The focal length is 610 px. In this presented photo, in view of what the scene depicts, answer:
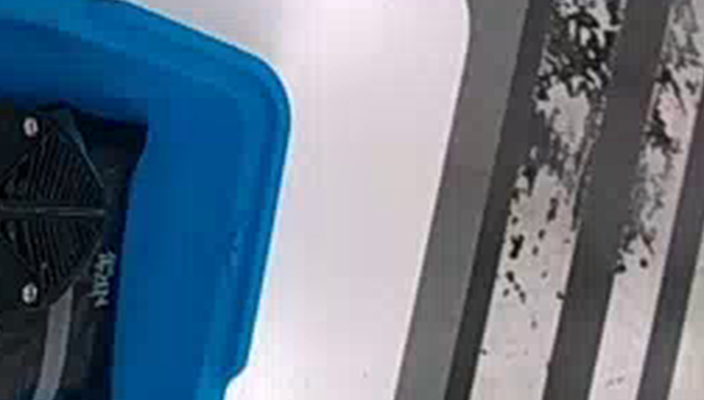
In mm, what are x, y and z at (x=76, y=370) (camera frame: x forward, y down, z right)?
(229, 68, -109)

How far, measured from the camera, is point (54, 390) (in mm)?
223

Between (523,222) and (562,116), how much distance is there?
0.36 meters

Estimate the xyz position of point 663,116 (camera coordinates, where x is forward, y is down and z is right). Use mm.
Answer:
(2398, -316, 1168)

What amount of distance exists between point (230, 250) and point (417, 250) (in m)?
0.20

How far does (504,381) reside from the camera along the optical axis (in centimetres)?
190.7

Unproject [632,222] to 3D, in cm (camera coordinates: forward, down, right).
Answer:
(233.6, 8.4, 103.0)

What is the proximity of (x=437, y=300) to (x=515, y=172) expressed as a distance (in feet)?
1.50

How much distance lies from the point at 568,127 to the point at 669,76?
2.323 ft

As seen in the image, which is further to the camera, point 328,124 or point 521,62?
point 521,62

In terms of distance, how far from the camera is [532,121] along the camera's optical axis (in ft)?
6.01

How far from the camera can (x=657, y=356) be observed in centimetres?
266.3

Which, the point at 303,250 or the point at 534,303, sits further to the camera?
the point at 534,303

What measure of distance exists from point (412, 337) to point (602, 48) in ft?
3.80

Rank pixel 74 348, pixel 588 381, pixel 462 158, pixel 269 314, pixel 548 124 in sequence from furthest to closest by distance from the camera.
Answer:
pixel 588 381 → pixel 548 124 → pixel 462 158 → pixel 269 314 → pixel 74 348

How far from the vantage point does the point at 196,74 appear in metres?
0.21

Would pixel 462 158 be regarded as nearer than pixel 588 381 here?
Yes

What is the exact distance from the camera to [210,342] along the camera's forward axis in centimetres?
22.6

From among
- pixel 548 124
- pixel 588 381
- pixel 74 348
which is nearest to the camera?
pixel 74 348

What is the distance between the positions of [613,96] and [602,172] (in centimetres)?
25.6

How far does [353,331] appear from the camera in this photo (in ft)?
1.22

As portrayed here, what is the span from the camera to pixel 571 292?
6.896 ft

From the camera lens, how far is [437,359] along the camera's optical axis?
1.67 meters
